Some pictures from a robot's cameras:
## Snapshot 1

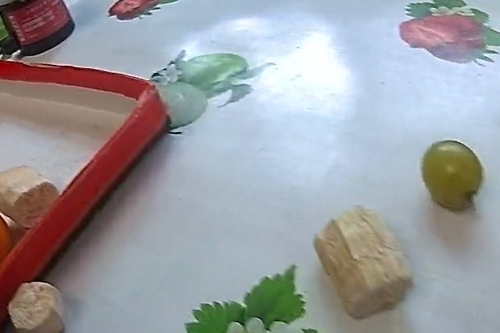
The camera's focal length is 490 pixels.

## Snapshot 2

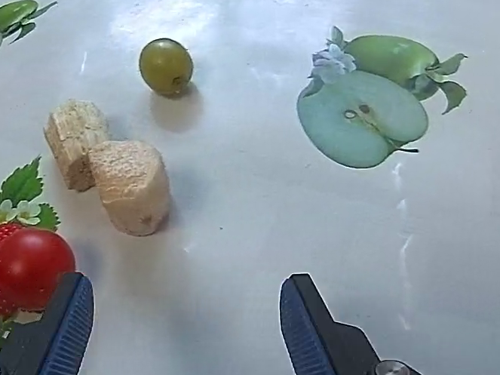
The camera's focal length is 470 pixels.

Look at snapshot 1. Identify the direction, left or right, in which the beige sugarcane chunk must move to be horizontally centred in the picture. Left.
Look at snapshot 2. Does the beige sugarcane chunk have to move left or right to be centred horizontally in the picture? Right.
